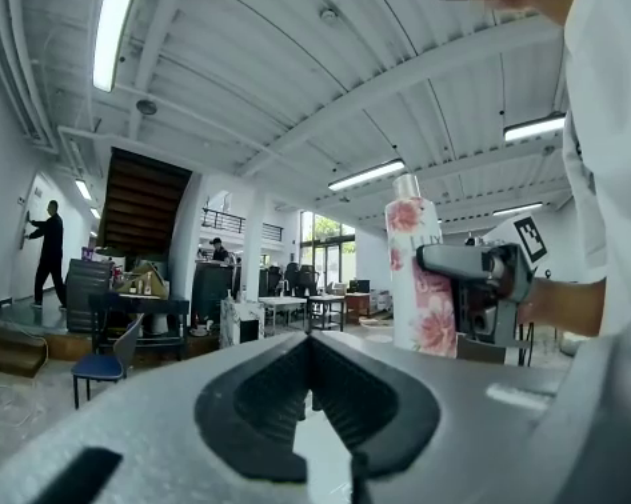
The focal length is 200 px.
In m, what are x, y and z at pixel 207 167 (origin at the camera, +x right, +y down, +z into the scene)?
(-1.594, -1.247, 2.566)

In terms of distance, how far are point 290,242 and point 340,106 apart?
13.754 feet

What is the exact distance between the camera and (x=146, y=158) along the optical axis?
2266 mm

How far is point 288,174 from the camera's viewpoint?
3330 millimetres

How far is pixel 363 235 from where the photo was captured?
5686mm

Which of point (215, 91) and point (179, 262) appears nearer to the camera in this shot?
point (215, 91)

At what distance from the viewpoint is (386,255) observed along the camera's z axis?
5.412 meters

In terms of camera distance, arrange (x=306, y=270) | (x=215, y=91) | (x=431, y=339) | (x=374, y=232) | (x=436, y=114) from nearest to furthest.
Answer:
(x=431, y=339)
(x=215, y=91)
(x=436, y=114)
(x=306, y=270)
(x=374, y=232)

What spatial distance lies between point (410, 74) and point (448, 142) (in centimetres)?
141.4

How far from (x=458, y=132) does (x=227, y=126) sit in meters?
2.935

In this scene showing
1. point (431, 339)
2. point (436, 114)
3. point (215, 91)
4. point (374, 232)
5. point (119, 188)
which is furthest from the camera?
point (374, 232)

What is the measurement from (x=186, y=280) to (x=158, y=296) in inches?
21.62

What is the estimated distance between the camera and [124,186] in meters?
2.323

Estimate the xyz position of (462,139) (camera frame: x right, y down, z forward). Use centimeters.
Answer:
(201.4, -147.5, 215.9)

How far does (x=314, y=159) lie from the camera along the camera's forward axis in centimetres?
288.0

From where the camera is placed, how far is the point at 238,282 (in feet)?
10.746

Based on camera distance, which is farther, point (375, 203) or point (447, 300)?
point (375, 203)

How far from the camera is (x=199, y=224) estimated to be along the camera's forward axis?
2.720 metres

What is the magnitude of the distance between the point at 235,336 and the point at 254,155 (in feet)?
8.470

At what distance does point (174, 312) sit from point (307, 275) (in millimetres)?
3006

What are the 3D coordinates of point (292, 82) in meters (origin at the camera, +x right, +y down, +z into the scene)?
(-0.191, -1.602, 1.511)

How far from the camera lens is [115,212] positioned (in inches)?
102.14
